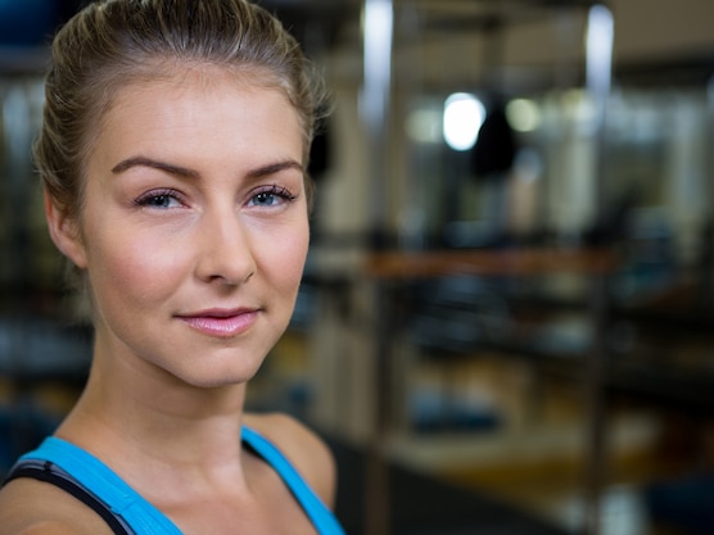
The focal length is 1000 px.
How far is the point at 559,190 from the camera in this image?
800 centimetres

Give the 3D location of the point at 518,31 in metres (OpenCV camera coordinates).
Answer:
(0.82, -1.20, 5.09)

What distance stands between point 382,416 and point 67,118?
187 cm

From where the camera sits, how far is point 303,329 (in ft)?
21.0

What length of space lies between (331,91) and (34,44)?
5.48ft

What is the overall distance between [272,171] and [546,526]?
2200 millimetres

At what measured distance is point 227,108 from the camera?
30.4 inches

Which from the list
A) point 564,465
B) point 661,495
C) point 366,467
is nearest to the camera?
point 366,467

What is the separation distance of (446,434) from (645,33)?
2221 mm

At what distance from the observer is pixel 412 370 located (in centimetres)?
578

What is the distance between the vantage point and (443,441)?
5.12m

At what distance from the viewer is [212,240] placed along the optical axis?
29.3 inches

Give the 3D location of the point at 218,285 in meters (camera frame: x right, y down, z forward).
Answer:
(-0.10, 0.01, 0.75)

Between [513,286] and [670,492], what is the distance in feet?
8.24

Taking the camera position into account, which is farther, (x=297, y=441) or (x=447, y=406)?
(x=447, y=406)

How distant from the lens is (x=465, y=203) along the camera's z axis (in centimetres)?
771

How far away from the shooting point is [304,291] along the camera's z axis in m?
5.83

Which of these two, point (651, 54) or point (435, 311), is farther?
point (435, 311)

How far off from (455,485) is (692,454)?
2.72m

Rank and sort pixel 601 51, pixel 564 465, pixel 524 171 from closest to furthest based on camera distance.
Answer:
pixel 601 51 < pixel 564 465 < pixel 524 171

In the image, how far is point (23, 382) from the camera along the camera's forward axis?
150 inches

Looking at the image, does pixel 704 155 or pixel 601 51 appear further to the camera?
pixel 704 155

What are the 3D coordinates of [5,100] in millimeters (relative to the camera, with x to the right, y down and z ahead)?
(-1254, -596, 3560)
